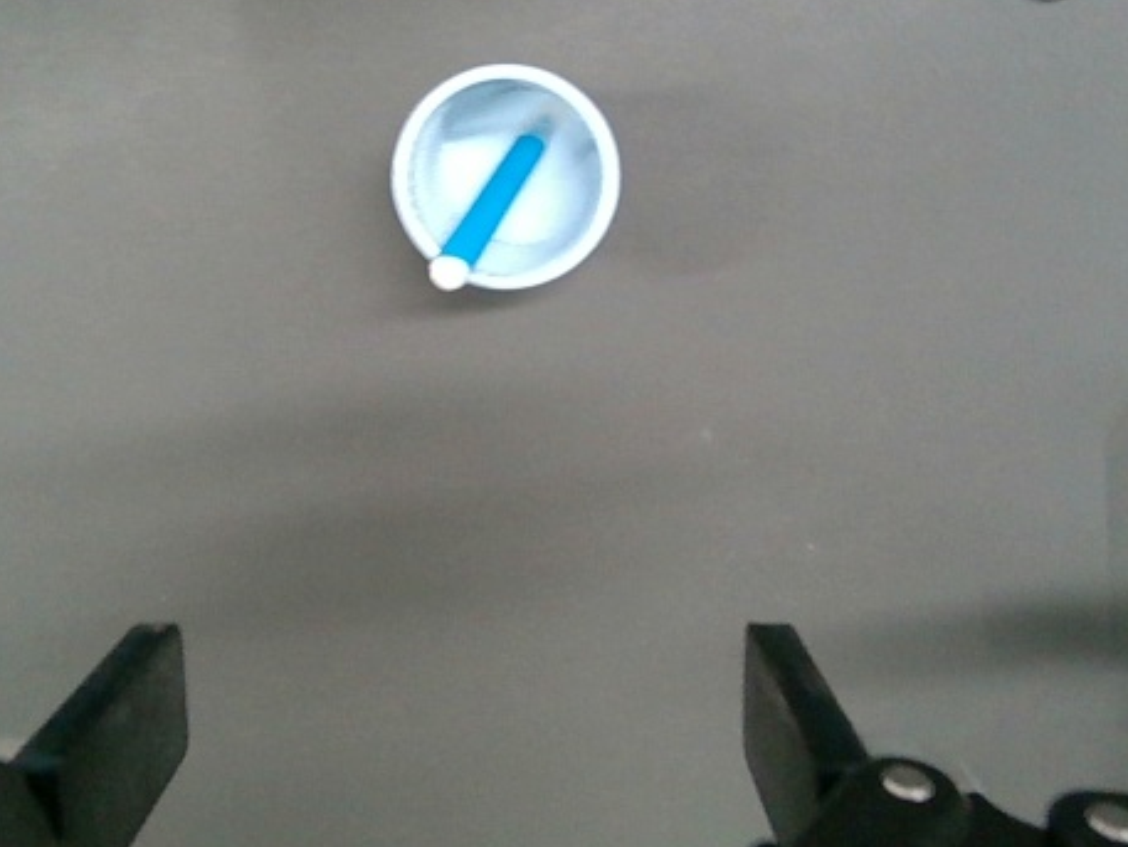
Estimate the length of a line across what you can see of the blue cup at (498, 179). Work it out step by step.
Real span: about 10.2 cm
Edges: (391, 179), (620, 179)
Span in pixels = 620 - 391 = 229 px
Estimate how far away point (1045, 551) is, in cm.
51.6
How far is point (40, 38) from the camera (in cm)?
48.8
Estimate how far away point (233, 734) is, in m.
0.566
